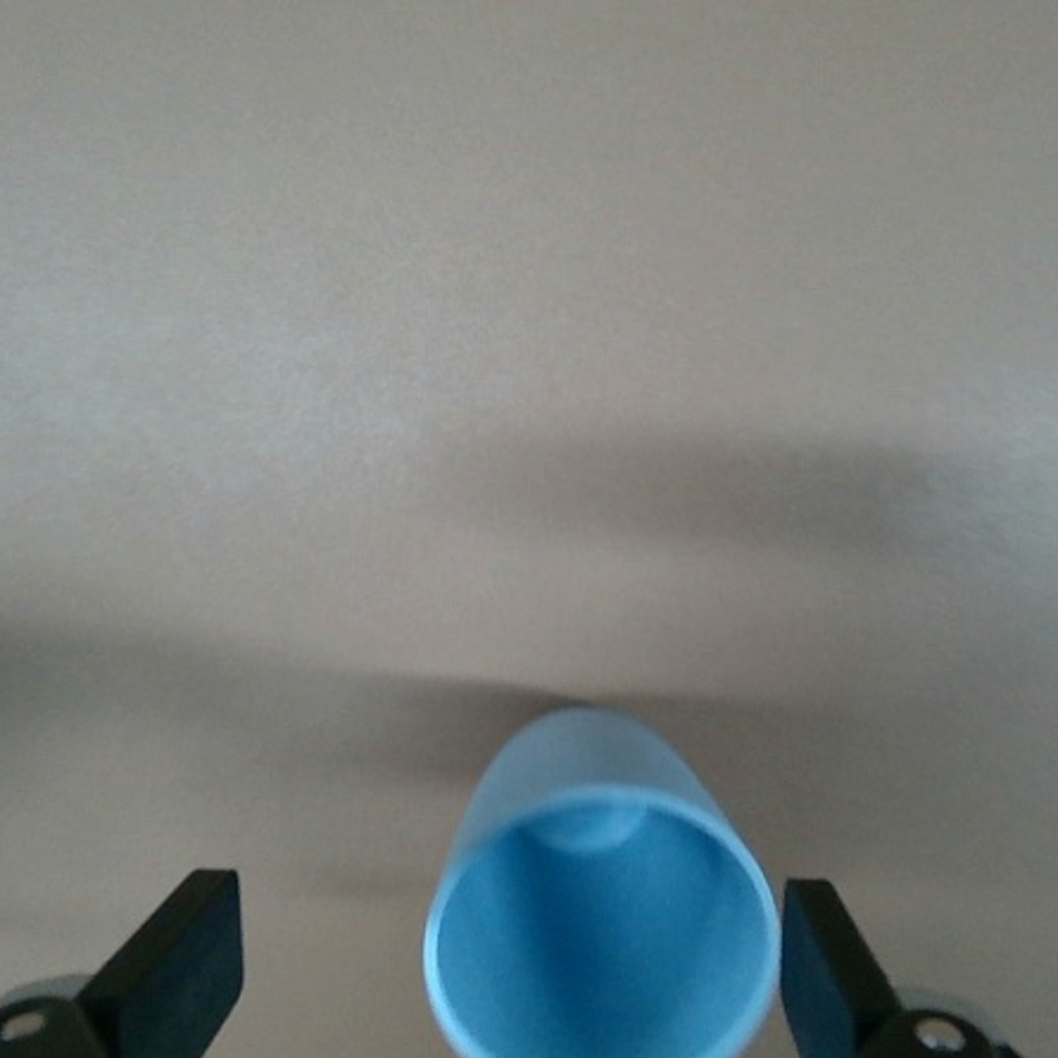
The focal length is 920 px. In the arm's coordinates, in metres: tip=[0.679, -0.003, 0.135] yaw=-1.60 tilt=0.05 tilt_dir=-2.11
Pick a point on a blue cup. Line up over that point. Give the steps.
Blue cup: pixel (602, 926)
Going straight down, the gripper lands at: (518, 808)
Error right in the image ≈ 0.023 m
Error up in the image ≈ -0.052 m
Image right, in the arm's axes = (cos(yaw), sin(yaw)) = (cos(-1.60), sin(-1.60)) = (-0.029, -1.000)
Image up, in the arm's axes = (-sin(yaw), cos(yaw)) = (1.000, -0.029)
Move = error right × image right + error up × image up = 0.023 × (-0.029, -1.000) + (-0.052) × (1.000, -0.029) = (-0.053, -0.021) m
Target = tip + move = (0.679, -0.003) + (-0.053, -0.021) = (0.626, -0.024) m
Length of the move = √((-0.053)² + (-0.021)²) = 0.057 m
Lined up before moving (within 0.02 m)? 0.057 ≥ 0.02, so no
